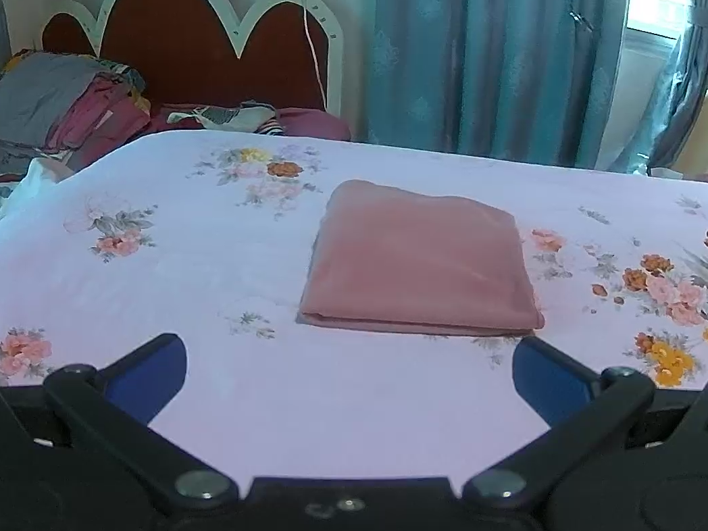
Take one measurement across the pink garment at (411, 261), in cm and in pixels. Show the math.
Real span ≈ 26.5 cm
Endpoints: (314, 250), (526, 274)
Apparent span = √((526 − 314)² + (274 − 250)²) = 213 px
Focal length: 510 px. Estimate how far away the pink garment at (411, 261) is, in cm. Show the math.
Distance = focal length × real span ÷ apparent span = 510 × 26.5 ÷ 213 = 63.5 cm
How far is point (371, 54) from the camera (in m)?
1.654
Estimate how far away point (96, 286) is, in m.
0.552
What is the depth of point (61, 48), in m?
1.829
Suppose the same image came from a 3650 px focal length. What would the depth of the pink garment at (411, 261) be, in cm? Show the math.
Distance = focal length × real span ÷ apparent span = 3650 × 26.5 ÷ 213 = 454.1 cm
